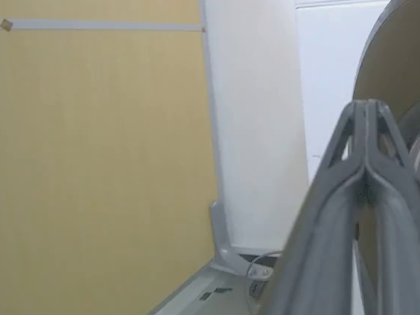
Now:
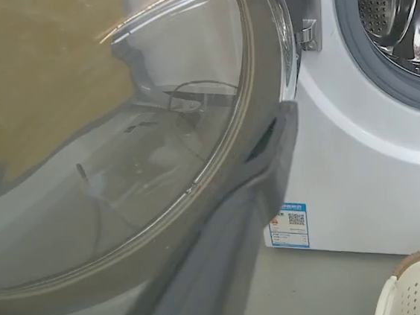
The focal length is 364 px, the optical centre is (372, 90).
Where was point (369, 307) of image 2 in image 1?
out of view
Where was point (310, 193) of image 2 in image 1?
out of view
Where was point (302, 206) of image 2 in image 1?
out of view
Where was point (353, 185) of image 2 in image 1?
out of view
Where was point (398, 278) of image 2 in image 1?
out of view
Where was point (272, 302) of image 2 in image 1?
out of view
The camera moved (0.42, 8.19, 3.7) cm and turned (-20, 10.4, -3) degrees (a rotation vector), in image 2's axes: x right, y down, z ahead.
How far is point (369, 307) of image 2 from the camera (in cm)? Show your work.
In image 1: out of view, so can't triangulate
Estimated depth ≈ 57.9 cm
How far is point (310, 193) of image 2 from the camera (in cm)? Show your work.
In image 1: out of view, so can't triangulate
Estimated depth ≈ 58.2 cm
